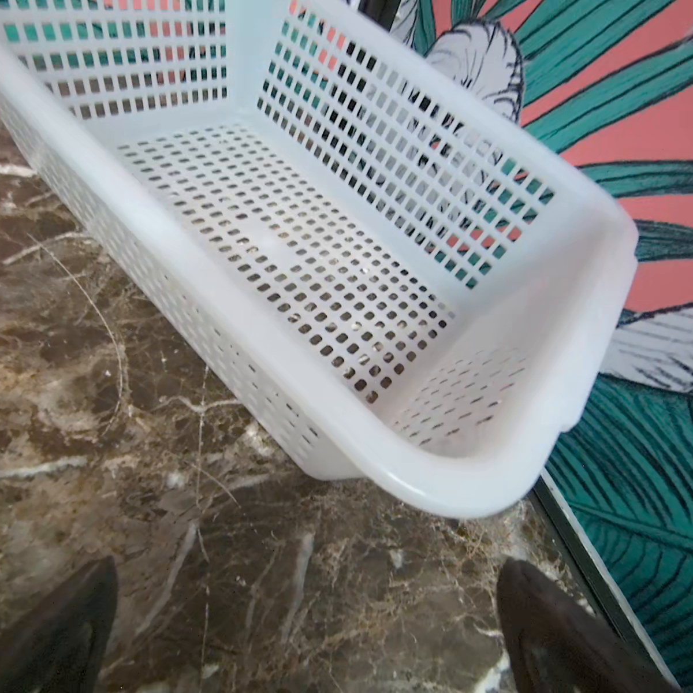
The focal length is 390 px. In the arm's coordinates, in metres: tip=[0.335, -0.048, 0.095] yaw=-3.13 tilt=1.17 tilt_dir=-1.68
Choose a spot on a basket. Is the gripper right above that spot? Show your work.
Basket: pixel (433, 479)
Where the gripper would land: (250, 625)
Offset right in the image ≈ 0.031 m
Offset up in the image ≈ 0.022 m
Image right, in the arm's axes = (cos(yaw), sin(yaw)) = (cos(-3.13), sin(-3.13)) = (-1.000, -0.012)
Image up, in the arm's axes = (-sin(yaw), cos(yaw)) = (0.012, -1.000)
Move = offset right × image right + offset up × image up = 0.031 × (-1.000, -0.012) + 0.022 × (0.012, -1.000) = (-0.031, -0.022) m
New position = tip + move = (0.335, -0.048) + (-0.031, -0.022) = (0.304, -0.070) m
Distance to move = √((-0.031)² + (-0.022)²) = 0.038 m
Lined up (within 0.02 m)? 0.038 ≥ 0.02, so no
